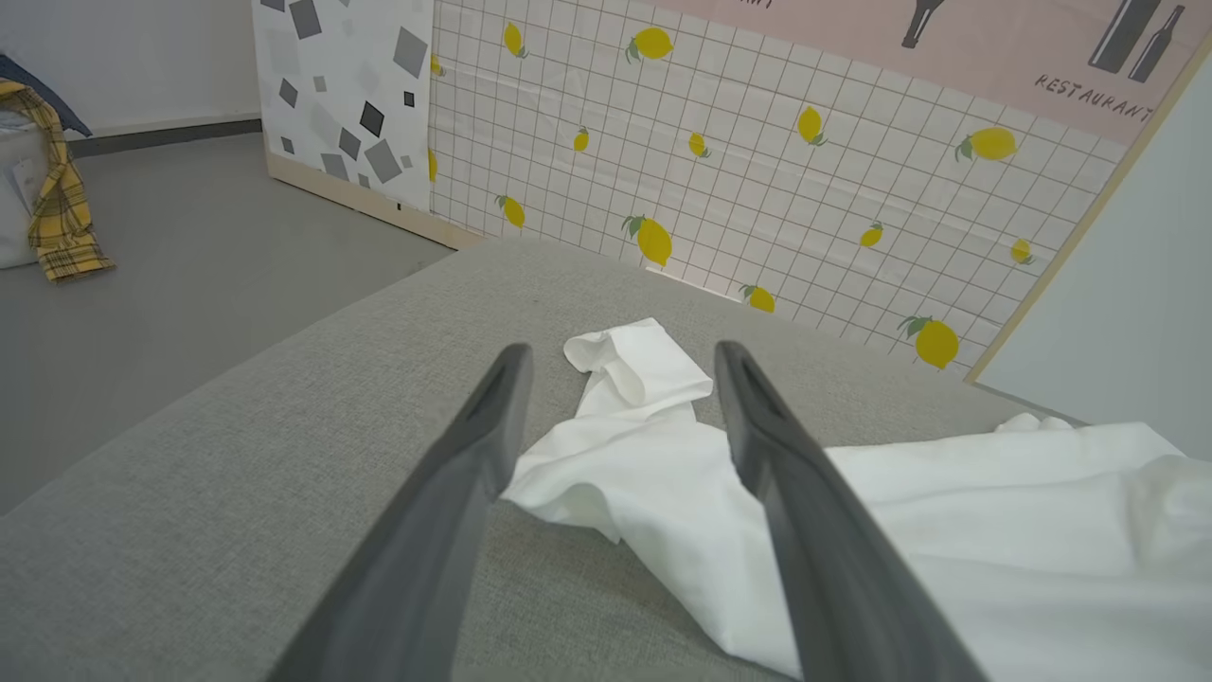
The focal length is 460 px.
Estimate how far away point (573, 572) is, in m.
0.202
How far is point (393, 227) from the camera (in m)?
1.238
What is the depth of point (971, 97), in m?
0.712
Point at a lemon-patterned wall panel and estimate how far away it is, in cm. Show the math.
Location: (757, 142)
Endpoints: (433, 77), (1050, 261)
Size in the image = √((1050 − 433)² + (261 − 77)²) = 644 px
Actual size ≈ 123.7 cm
Distance from the camera = focal length × actual size ÷ size in the image = 460 × 123.7 ÷ 644 = 88.4 cm
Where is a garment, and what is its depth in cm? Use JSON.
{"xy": [948, 530], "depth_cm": 24.7}
